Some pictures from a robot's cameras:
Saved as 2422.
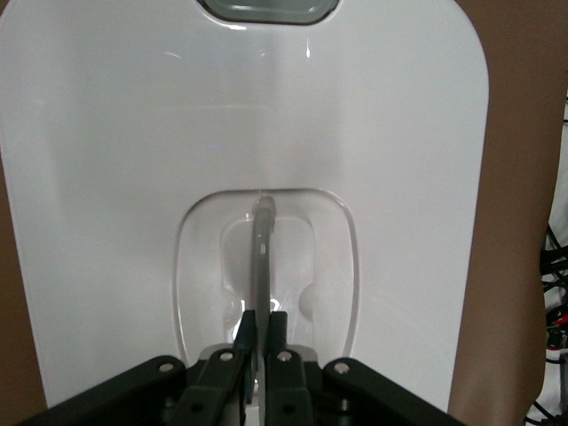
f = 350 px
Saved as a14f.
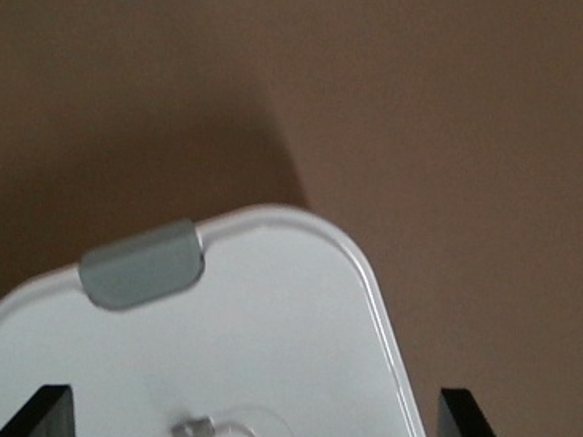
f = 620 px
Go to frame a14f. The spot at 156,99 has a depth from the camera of 46.8 centimetres.
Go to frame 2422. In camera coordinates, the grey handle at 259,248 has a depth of 16.6 centimetres.
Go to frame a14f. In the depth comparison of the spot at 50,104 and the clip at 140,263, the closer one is the clip at 140,263.
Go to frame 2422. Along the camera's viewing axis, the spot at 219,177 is 18.6 centimetres out.
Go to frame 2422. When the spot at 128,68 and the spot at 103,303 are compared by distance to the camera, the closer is the spot at 128,68.
